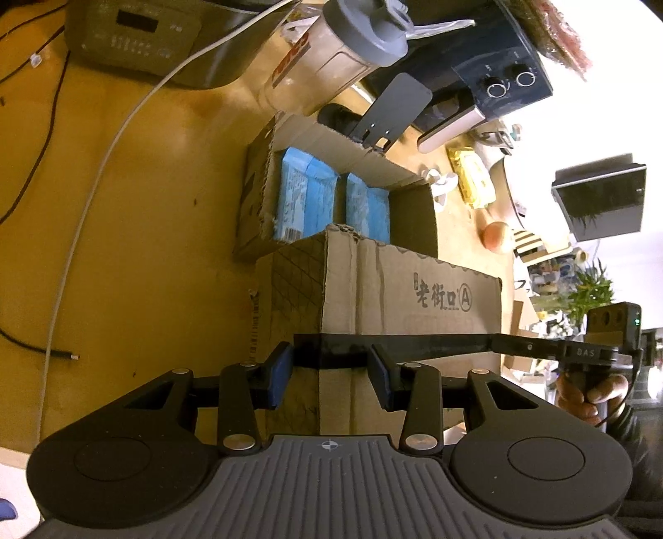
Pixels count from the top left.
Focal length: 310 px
[request] Compute the depth of the yellow packet located at column 475, row 178 in camera coordinates. Answer in a sentence.
[reply] The estimated depth of the yellow packet located at column 475, row 178 from the camera is 22.4 inches.
[request] Range to the closed cardboard box located at column 394, row 286? Answer in a sentence.
[reply] The closed cardboard box located at column 394, row 286 is at a depth of 6.7 inches.
[request] How far away from the viewer does the wooden table located at column 145, row 249 sit? Answer in a sentence.
[reply] Looking through the camera, the wooden table located at column 145, row 249 is about 9.3 inches away.
